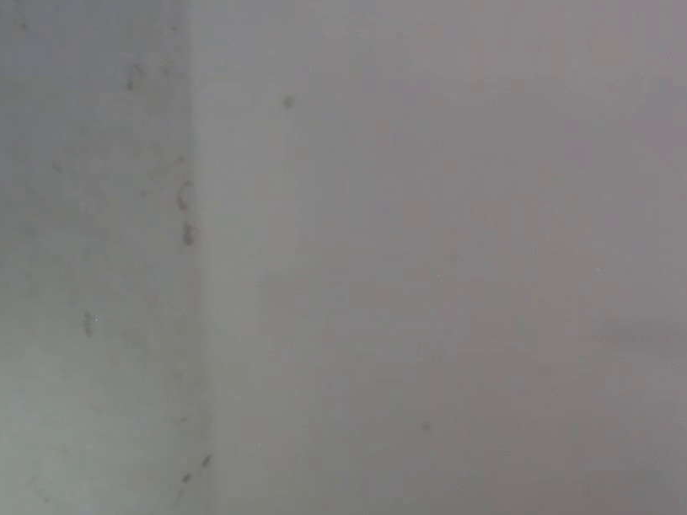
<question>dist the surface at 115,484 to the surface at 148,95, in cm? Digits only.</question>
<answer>5.7</answer>
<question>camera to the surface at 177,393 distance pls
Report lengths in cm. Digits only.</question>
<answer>9.8</answer>
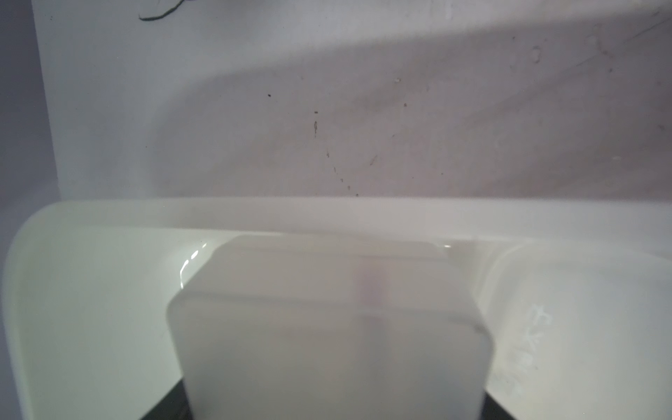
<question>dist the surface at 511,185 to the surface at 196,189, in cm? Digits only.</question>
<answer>16.7</answer>
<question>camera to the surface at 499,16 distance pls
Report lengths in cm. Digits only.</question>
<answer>9.5</answer>
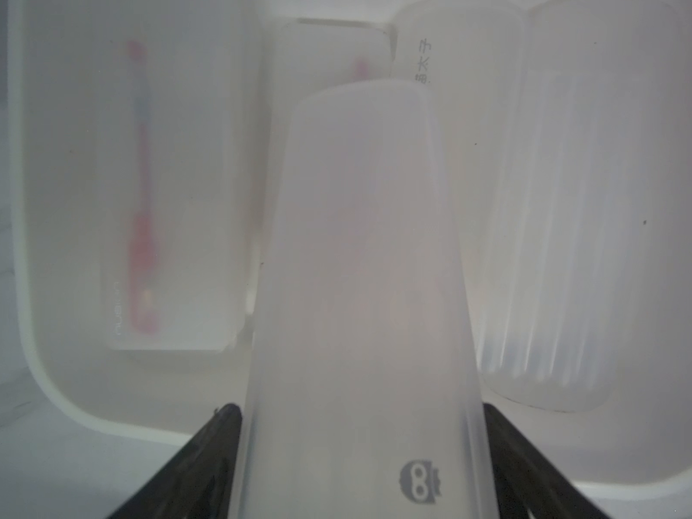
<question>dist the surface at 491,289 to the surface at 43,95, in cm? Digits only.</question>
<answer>26.1</answer>
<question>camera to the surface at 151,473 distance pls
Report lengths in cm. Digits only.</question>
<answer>24.7</answer>
